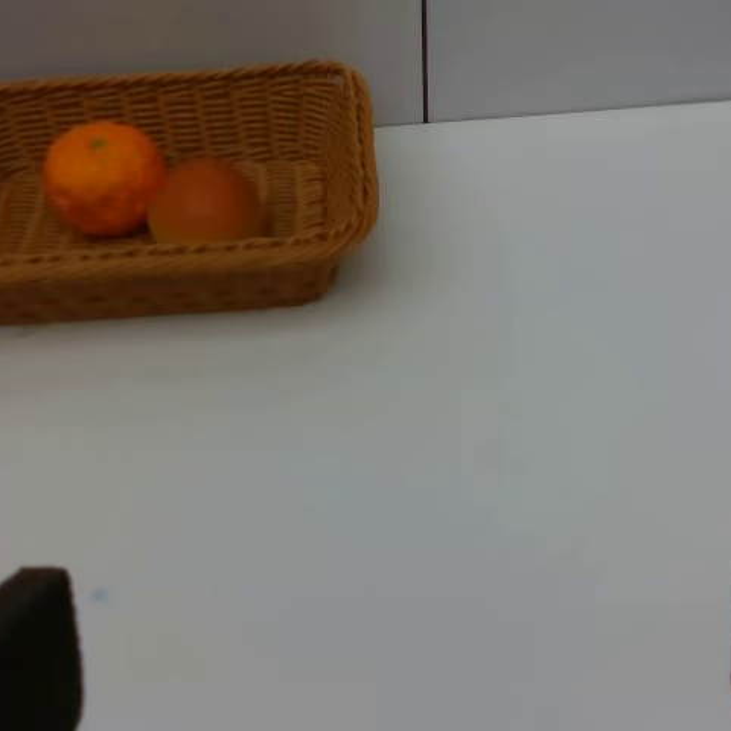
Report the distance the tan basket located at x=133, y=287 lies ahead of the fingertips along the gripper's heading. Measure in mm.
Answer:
393 millimeters
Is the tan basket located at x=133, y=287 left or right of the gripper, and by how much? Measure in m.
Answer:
0.137 meters left
